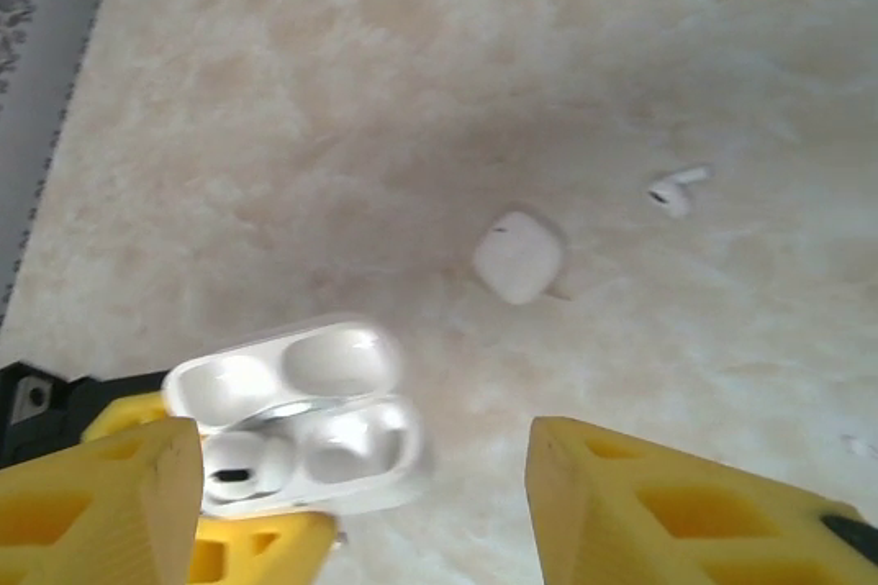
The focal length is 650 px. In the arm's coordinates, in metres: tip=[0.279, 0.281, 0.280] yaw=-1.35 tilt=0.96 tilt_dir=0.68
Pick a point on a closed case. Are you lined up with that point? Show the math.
Closed case: at (520, 256)
Spot straight below the gripper: (662, 452)
Offset right in the picture ≈ -0.052 m
Offset up in the picture ≈ 0.101 m
Picture right, in the arm's axes = (cos(yaw), sin(yaw)) = (cos(-1.35), sin(-1.35)) = (0.219, -0.976)
Picture up, in the arm's axes = (-sin(yaw), cos(yaw)) = (0.976, 0.219)
Move = offset right × picture right + offset up × picture up = -0.052 × (0.219, -0.976) + 0.101 × (0.976, 0.219) = (0.087, 0.073) m
Goal = tip + move = (0.279, 0.281) + (0.087, 0.073) = (0.366, 0.354) m
Distance to move = √(0.087² + 0.073²) = 0.114 m
Lined up (within 0.02 m)? 0.114 ≥ 0.02, so no
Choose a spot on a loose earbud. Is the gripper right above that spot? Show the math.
Loose earbud: at (680, 190)
Spot straight below the gripper: (662, 452)
Offset right in the picture ≈ 0.030 m
Offset up in the picture ≈ 0.129 m
Picture right, in the arm's axes = (cos(yaw), sin(yaw)) = (cos(-1.35), sin(-1.35)) = (0.219, -0.976)
Picture up, in the arm's axes = (-sin(yaw), cos(yaw)) = (0.976, 0.219)
Move = offset right × picture right + offset up × picture up = 0.030 × (0.219, -0.976) + 0.129 × (0.976, 0.219) = (0.132, -0.001) m
Goal = tip + move = (0.279, 0.281) + (0.132, -0.001) = (0.411, 0.280) m
Distance to move = √(0.132² + (-0.001)²) = 0.132 m
Lined up (within 0.02 m)? 0.132 ≥ 0.02, so no
